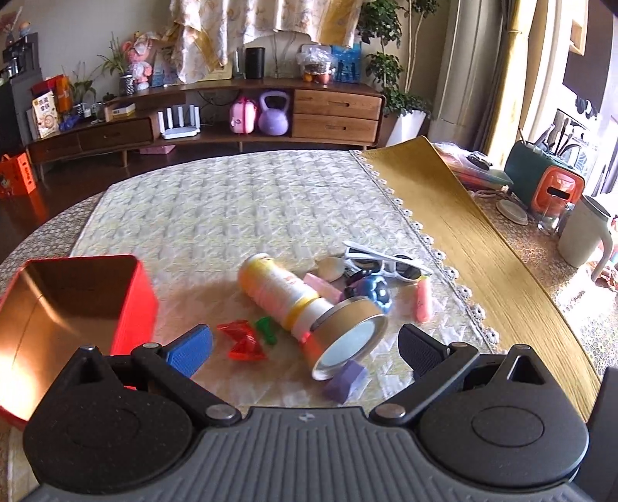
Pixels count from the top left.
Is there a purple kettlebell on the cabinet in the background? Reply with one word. Yes
Depth estimate for the can @ (340, 336), please. Report lengths in cm. Number only. 19
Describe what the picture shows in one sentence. A black two-fingered gripper reaches over a table holding a red open container and a pile of small items, with a wooden cabinet and curtains in the background.
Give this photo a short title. Gripper above a cluttered table
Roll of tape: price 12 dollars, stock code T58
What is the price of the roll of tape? The roll of tape costs 12 dollars.
What's the straight distance from the can @ (340, 336) over to the spot at (241, 183), in cm? Number only. 36
